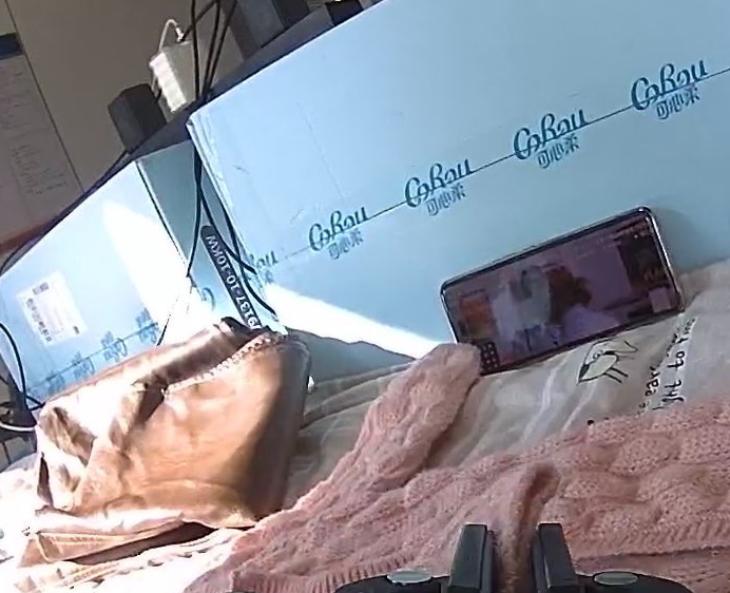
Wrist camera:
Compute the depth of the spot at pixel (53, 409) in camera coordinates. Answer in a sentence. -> From the viewpoint of this photo, the spot at pixel (53, 409) is 0.647 metres away.
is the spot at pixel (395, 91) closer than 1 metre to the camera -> Yes.
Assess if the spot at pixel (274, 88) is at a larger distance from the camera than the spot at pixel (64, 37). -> No.
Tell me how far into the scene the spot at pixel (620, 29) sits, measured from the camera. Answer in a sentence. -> In camera coordinates, the spot at pixel (620, 29) has a depth of 0.468 metres.
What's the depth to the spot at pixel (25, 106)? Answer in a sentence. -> From the lens, the spot at pixel (25, 106) is about 2.634 metres away.
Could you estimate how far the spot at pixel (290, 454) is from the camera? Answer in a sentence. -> The distance from the camera to the spot at pixel (290, 454) is 0.508 metres.
